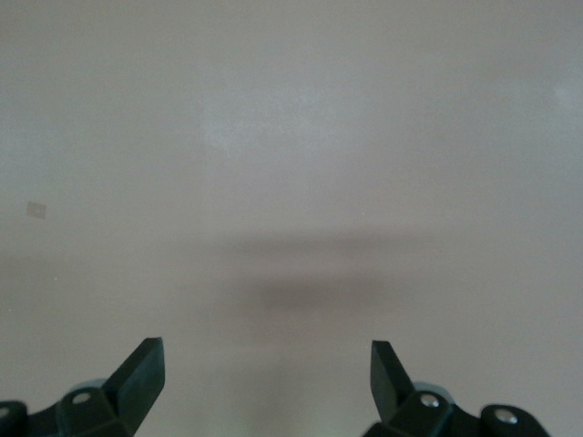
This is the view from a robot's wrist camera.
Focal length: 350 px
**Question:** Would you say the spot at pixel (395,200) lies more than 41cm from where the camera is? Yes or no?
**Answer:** Yes

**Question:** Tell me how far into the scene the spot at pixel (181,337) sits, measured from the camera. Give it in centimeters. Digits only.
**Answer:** 59.6

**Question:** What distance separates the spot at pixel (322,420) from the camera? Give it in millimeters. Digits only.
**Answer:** 616

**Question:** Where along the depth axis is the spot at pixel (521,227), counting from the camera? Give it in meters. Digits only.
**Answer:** 0.568

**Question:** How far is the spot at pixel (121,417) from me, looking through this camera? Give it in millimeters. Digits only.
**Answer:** 116

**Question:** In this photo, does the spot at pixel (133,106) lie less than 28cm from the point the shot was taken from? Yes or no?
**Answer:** No

